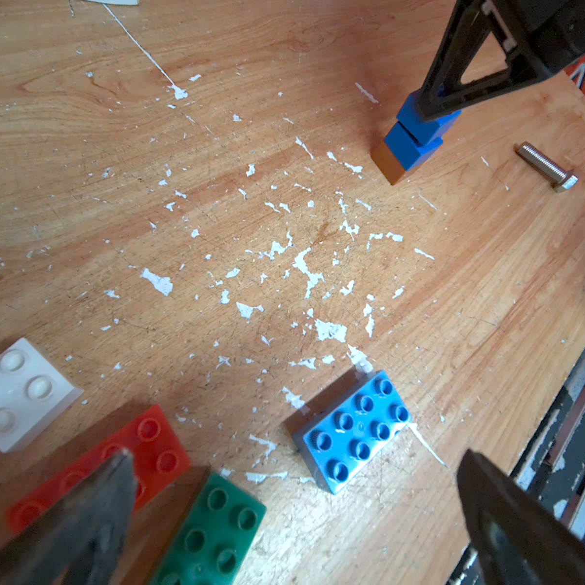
left or right: which way does the wide light blue brick @ (343, 437) go to reach the green brick @ (204, 557)?
=> Left.
Which way in the image, up or down, should the robot move the green brick @ (204, 557) to put it at the wide light blue brick @ (343, 437)?
=> Up.
